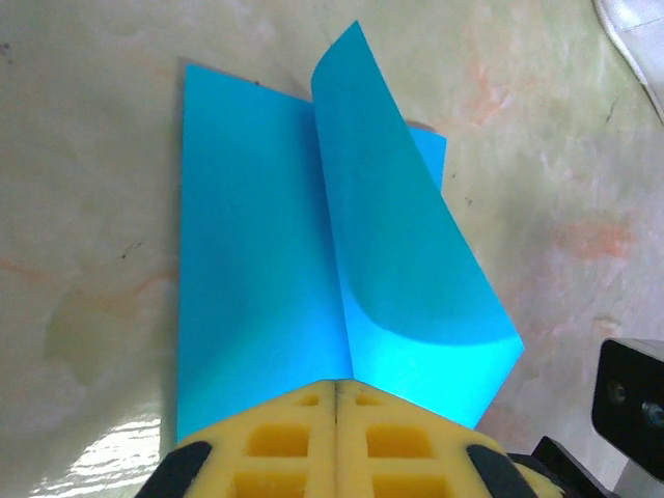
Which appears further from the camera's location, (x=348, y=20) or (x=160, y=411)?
(x=348, y=20)

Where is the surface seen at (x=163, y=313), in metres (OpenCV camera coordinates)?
(-0.041, 0.016, 0.098)

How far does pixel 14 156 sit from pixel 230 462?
0.07m

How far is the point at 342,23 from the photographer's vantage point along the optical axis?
0.12 metres

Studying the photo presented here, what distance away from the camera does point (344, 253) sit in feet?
0.31

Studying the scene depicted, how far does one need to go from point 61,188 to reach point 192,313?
0.04 metres

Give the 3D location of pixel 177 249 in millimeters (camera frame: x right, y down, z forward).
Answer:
(-37, 0, 98)

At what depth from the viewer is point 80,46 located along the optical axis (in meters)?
0.08

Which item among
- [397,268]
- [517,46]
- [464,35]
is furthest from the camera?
[517,46]

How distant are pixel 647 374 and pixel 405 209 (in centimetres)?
13.1

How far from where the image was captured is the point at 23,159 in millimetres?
78

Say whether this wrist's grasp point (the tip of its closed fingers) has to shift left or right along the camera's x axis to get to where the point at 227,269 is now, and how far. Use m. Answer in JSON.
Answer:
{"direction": "left", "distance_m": 0.028}

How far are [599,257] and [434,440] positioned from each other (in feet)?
0.94

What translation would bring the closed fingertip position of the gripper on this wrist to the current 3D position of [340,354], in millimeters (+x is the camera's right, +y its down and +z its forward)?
(2, 3, 31)

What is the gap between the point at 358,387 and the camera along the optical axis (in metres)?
0.09

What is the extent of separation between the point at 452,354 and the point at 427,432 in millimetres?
32

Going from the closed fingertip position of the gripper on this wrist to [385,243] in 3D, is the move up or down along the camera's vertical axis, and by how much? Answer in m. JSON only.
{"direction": "up", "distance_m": 0.031}

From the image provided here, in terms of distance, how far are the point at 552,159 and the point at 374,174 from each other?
0.18 metres

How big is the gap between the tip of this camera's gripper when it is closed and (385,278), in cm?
2.6

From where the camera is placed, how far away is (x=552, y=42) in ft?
0.69

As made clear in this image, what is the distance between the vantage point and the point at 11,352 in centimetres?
7.9

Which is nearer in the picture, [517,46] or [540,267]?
[517,46]

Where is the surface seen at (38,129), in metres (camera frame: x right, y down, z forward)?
(-0.057, -0.023, 0.079)

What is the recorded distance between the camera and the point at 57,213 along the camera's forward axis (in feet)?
0.27

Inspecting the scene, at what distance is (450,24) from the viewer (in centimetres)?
15.6

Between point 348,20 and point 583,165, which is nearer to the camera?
point 348,20

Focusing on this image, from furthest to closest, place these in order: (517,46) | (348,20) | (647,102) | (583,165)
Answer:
1. (647,102)
2. (583,165)
3. (517,46)
4. (348,20)
